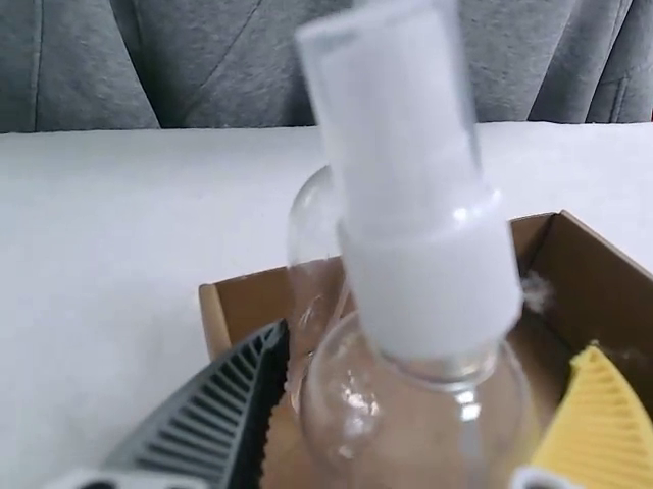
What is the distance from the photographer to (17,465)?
15.5 centimetres

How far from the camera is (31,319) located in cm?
20.3

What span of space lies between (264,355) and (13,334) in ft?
0.501

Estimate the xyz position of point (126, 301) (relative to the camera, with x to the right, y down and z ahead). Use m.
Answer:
(-0.094, 0.026, 0.216)

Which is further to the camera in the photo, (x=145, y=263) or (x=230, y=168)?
(x=230, y=168)

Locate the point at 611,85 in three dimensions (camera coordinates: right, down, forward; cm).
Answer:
(22.9, -13.0, 37.4)

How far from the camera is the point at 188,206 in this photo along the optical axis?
27.6 cm

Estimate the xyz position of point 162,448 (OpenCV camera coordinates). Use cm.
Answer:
(-2.9, 3.5, 8.0)

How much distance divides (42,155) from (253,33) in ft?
0.528

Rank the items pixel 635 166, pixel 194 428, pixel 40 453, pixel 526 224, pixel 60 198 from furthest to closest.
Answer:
pixel 635 166 > pixel 60 198 > pixel 526 224 > pixel 40 453 > pixel 194 428

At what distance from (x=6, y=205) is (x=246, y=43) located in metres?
0.173

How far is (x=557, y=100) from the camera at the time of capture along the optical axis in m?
0.376

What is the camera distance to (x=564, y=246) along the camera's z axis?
0.679ft

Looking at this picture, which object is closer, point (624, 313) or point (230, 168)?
point (624, 313)

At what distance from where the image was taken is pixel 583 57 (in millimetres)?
350

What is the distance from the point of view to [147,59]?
1.012 ft

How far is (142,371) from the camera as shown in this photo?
7.38 inches

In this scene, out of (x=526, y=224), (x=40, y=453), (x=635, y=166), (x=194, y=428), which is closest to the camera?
(x=194, y=428)

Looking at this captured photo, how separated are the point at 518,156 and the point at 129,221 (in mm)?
275

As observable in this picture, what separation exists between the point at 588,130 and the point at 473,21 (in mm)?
151

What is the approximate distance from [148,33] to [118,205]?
0.379 ft

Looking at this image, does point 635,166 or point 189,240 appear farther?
point 635,166

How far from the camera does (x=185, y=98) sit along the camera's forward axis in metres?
0.324
